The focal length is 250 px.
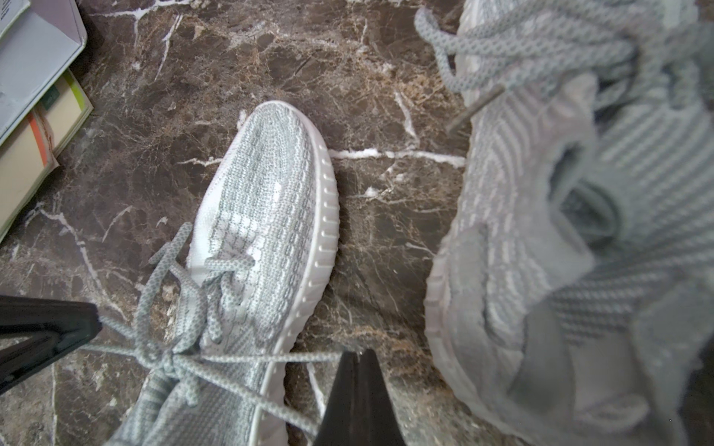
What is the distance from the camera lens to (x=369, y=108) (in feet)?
0.56

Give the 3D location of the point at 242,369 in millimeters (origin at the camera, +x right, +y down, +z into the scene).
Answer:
(-51, 62, 113)

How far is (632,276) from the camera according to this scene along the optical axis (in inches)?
2.82

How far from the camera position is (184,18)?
252mm

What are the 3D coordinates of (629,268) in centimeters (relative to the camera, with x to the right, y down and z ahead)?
(8.1, 1.2, 7.3)

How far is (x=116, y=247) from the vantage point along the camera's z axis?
0.710 ft

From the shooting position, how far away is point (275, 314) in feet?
0.39

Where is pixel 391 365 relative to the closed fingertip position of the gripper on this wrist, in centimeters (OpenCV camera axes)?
(2.0, 2.2, 4.1)

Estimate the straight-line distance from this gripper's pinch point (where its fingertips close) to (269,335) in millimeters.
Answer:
46

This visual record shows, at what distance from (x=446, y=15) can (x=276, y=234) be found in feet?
0.57

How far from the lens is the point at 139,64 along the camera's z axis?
0.26 metres

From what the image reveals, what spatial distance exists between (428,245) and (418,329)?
0.04 m

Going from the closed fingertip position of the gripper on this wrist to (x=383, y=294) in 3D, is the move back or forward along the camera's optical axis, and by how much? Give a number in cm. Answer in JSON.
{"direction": "forward", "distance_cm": 4.9}

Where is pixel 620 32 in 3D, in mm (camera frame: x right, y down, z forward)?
(71, -48, 67)

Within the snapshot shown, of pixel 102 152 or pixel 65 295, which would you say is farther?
pixel 102 152

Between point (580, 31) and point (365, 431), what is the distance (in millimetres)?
118

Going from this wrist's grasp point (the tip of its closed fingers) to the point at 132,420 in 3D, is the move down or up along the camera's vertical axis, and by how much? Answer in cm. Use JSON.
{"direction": "down", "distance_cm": 2.6}

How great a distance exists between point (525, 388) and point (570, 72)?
0.281 feet

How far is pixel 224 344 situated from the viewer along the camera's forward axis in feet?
0.38

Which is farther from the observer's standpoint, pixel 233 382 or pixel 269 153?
pixel 269 153

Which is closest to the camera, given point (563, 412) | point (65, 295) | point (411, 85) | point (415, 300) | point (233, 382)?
point (563, 412)

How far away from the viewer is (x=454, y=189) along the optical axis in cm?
14.4

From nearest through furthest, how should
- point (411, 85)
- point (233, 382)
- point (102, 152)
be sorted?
point (233, 382)
point (411, 85)
point (102, 152)

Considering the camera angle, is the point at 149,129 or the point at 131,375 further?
the point at 149,129

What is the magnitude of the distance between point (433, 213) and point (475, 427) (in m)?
0.10

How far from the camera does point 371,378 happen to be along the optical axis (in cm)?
7.7

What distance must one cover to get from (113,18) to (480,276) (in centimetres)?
45.5
